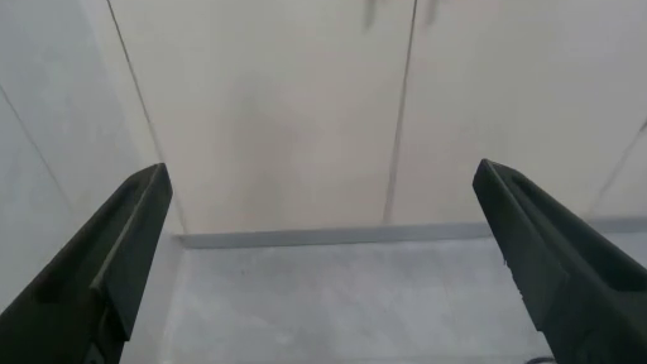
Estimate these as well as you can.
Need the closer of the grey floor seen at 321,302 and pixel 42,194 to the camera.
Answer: Pixel 42,194
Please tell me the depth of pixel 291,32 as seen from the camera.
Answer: About 56.8 cm
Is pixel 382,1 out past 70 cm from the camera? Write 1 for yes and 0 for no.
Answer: 0
